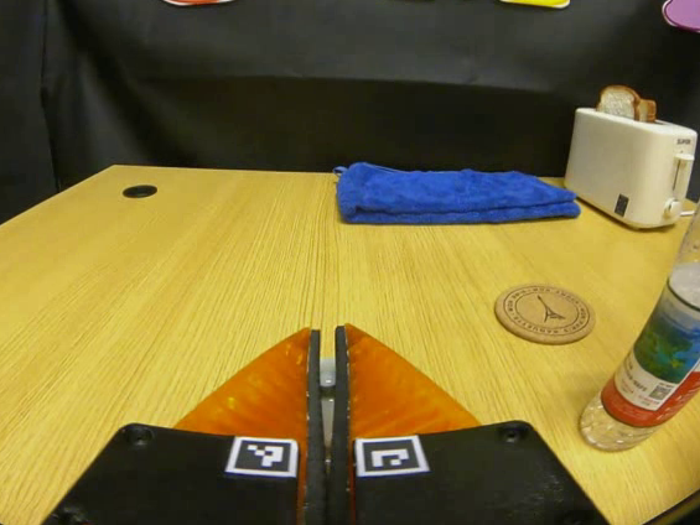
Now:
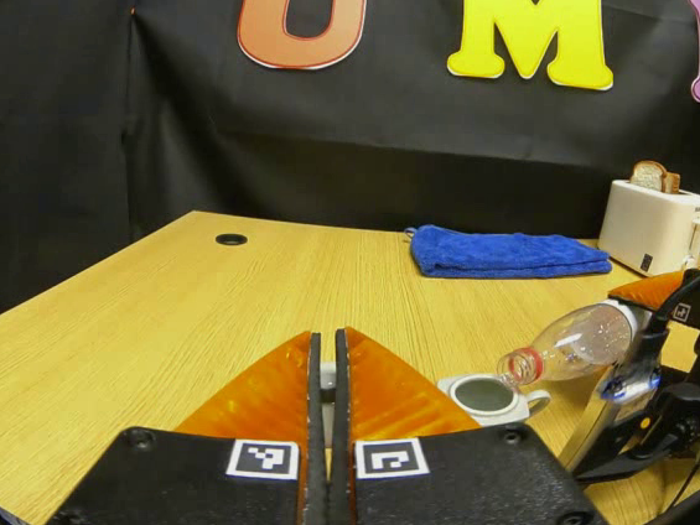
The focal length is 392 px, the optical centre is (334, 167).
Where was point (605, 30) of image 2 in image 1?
out of view
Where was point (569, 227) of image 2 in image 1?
[527, 163]
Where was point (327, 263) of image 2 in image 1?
[236, 210]
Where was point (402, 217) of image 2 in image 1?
[331, 156]
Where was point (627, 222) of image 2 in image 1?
[597, 157]
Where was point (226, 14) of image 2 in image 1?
out of view
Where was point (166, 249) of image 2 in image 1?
[72, 207]
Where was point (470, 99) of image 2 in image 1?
[402, 20]
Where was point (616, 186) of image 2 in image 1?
[581, 114]
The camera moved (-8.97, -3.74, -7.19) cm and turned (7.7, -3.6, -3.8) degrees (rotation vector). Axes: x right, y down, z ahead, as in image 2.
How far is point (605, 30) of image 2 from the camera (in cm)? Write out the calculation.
Same point in image 1: out of view, so can't triangulate
Depth: about 60.8 cm
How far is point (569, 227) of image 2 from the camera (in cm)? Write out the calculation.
Same point in image 1: (527, 163)
Lens distortion: too large to triangulate
Depth: about 67.8 cm
